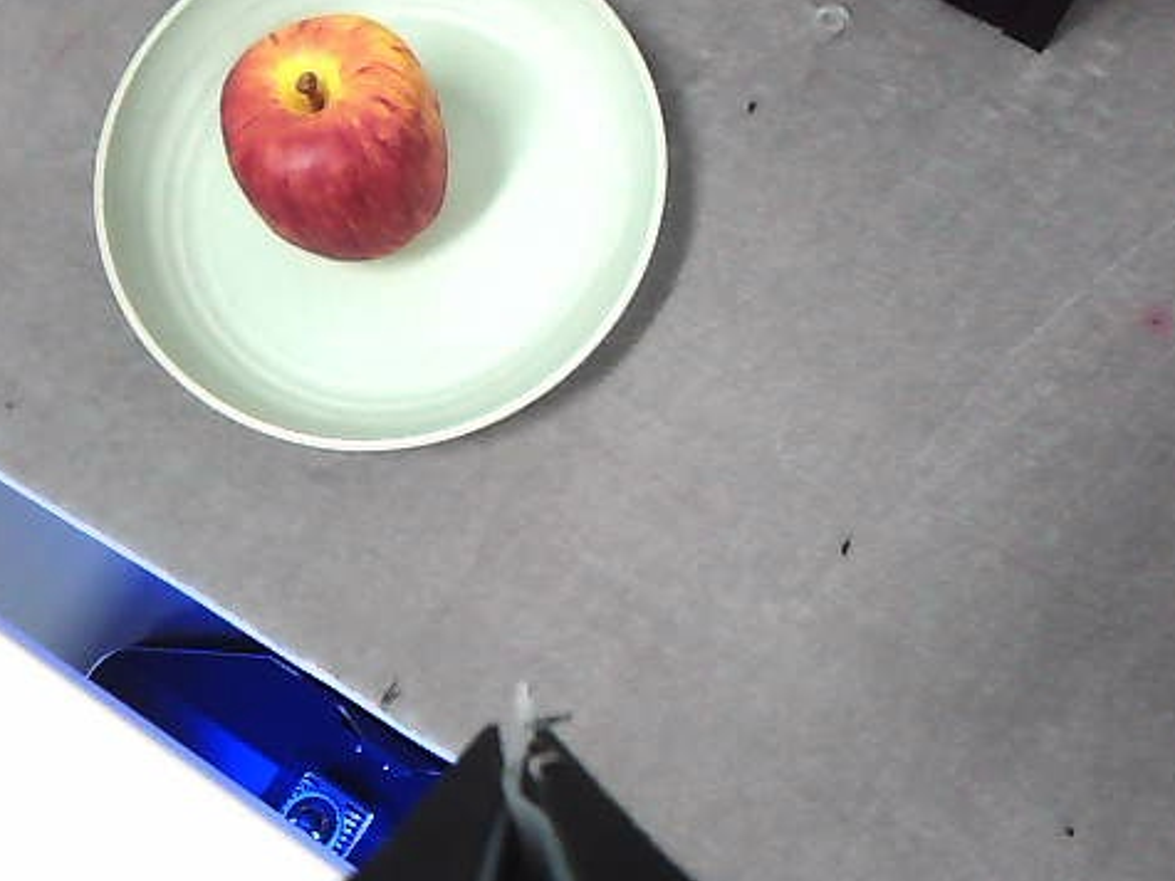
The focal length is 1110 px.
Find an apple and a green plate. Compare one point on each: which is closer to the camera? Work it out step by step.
Apple: at (332, 124), depth ≈ 33.9 cm
Green plate: at (426, 345), depth ≈ 39.4 cm
Depths: 33.9 < 39.4
Answer: apple
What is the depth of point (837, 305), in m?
0.392
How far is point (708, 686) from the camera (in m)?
0.372
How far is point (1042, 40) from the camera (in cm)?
40.0
